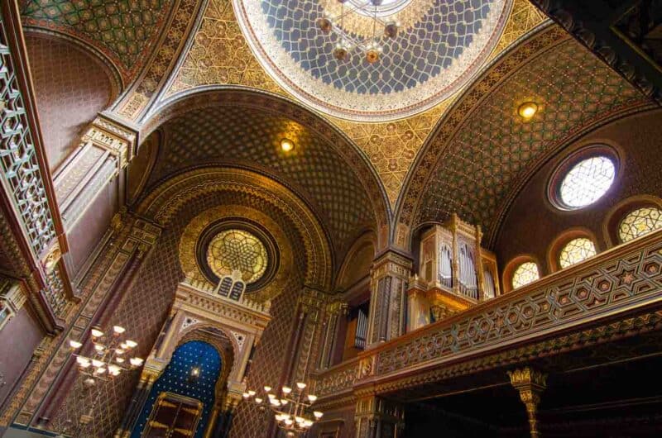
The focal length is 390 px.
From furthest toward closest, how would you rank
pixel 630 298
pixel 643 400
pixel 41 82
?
pixel 41 82 → pixel 643 400 → pixel 630 298

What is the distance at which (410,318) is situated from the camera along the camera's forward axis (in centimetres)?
1040

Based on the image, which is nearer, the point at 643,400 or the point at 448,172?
the point at 643,400

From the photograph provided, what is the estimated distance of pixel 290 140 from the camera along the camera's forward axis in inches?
529

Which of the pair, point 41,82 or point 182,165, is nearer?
point 41,82

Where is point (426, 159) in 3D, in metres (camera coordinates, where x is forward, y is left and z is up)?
(12.10, -2.98, 1.84)

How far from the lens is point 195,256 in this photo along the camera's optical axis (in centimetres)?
1373

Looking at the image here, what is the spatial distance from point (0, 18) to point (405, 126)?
9.94 m

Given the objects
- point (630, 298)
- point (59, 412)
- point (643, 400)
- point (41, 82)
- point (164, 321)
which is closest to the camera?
point (630, 298)

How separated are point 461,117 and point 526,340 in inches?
290

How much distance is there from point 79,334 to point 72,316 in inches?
20.3

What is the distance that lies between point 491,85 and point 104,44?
32.7 ft

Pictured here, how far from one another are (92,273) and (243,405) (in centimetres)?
613

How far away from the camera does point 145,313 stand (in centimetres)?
1224

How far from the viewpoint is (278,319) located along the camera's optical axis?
46.3 ft

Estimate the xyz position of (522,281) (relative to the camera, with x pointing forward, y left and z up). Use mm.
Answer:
(11188, -5520, -1800)

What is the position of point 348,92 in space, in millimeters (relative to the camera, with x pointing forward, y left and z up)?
(12797, -586, 4186)

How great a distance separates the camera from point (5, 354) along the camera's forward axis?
7.56 metres

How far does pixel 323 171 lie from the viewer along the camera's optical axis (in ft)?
46.0

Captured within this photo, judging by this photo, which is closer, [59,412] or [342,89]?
[59,412]

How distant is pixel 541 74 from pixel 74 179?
1124 centimetres

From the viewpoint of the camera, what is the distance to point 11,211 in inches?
210

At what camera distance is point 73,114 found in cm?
866
